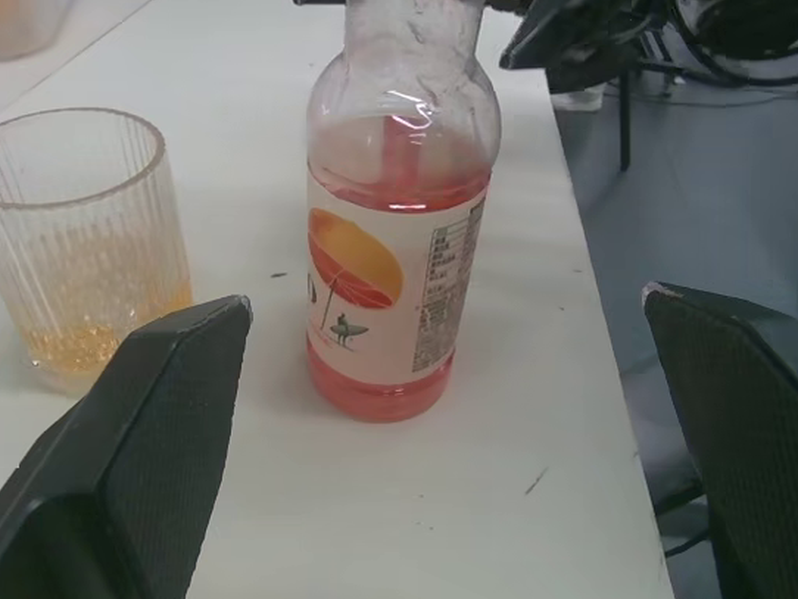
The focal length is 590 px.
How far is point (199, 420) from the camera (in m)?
0.076
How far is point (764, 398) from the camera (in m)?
0.069
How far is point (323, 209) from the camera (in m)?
0.187
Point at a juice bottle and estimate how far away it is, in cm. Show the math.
Pixel: (404, 117)
Edge pixels: (308, 158), (492, 163)
Span in pixels = sqrt((492 - 308)^2 + (163 - 158)^2) = 184 px
Physical span: about 5.7 cm
Distance from the camera = focal length * physical span / span in pixels = 590 * 5.7 / 184 = 18.3 cm
